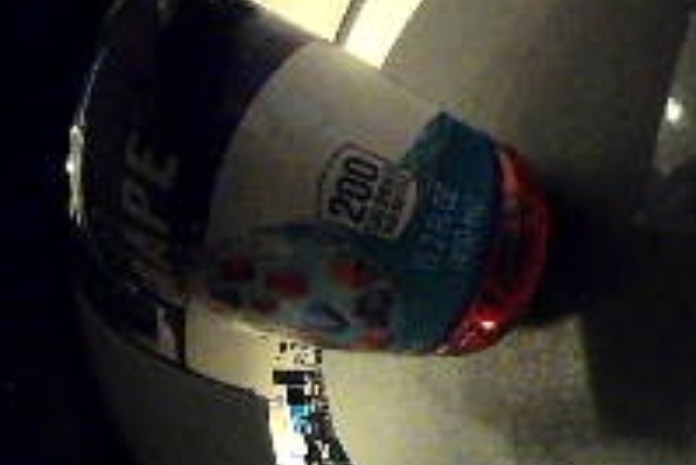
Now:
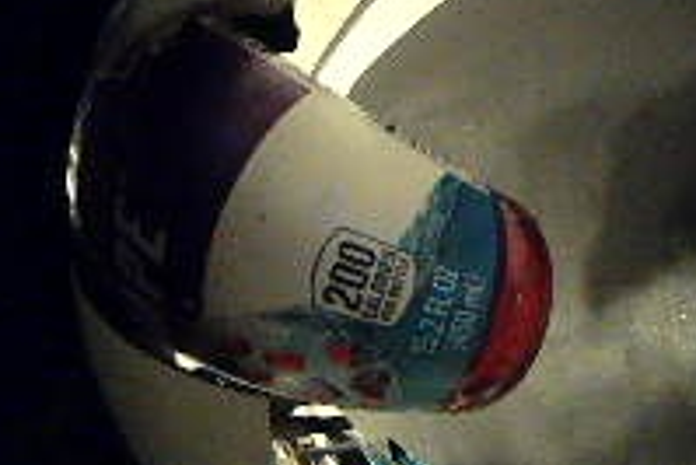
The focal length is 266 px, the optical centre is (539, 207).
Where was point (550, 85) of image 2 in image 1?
[426, 75]
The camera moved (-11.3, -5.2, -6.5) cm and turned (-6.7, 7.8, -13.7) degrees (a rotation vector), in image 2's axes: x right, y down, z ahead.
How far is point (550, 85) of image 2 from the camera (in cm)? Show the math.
Same point in image 1: (426, 75)
Lens distortion: too large to triangulate
Depth ~ 26.2 cm
